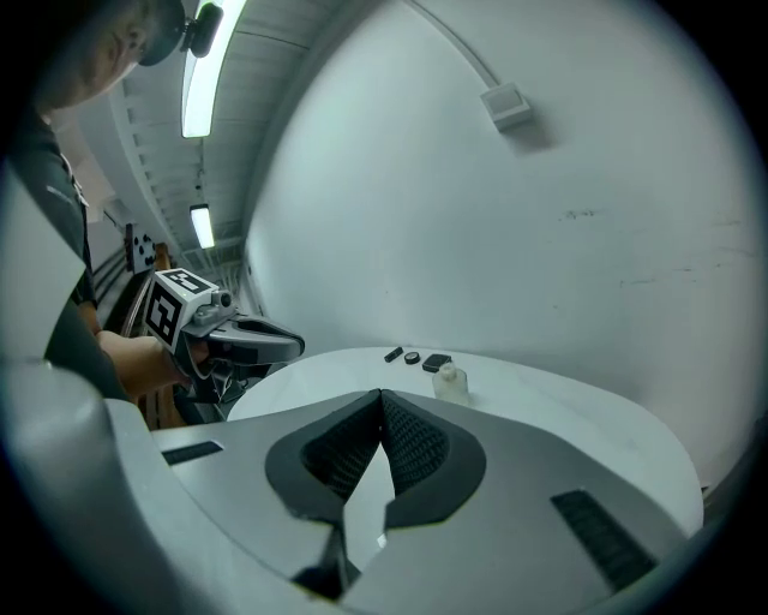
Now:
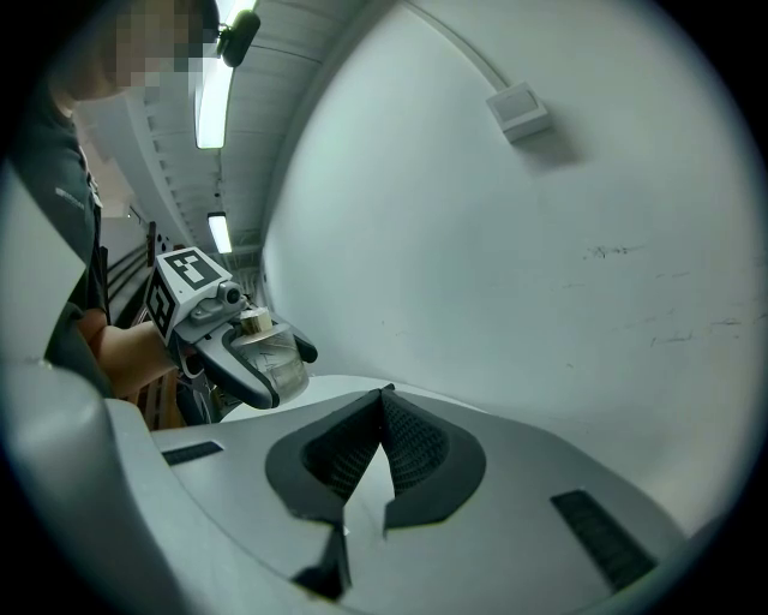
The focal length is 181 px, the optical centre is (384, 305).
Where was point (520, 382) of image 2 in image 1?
[515, 329]
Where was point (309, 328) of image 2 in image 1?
[301, 314]
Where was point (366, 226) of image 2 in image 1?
[367, 205]
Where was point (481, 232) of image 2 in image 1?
[476, 205]
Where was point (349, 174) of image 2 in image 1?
[348, 158]
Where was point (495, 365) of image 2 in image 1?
[492, 317]
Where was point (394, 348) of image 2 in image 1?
[398, 317]
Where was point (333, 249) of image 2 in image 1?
[330, 230]
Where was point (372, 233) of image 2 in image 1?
[374, 211]
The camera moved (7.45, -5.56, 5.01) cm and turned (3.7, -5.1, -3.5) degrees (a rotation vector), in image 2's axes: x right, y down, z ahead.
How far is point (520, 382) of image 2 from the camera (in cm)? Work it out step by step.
Match in image 1: (515, 329)
Lens distortion: too large to triangulate
Estimated depth: about 31.2 cm
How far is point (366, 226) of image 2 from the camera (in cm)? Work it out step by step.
Match in image 1: (367, 205)
Lens distortion: small
With the camera's turn undone = (367, 205) rotated by (-3.7, 5.1, 3.5) degrees = (389, 220)
Parallax in x = 389 - 366 = 23 px
Pixels from centre = 389 - 384 = 5 px
Depth = (focal length * move right - pixels from centre * move ahead) / parallax = (181 * 7.45 - 5 * 5.01) / 23 = (1348.45 - 25.05) / 23 = 1323.4 / 23 = 57.5 cm
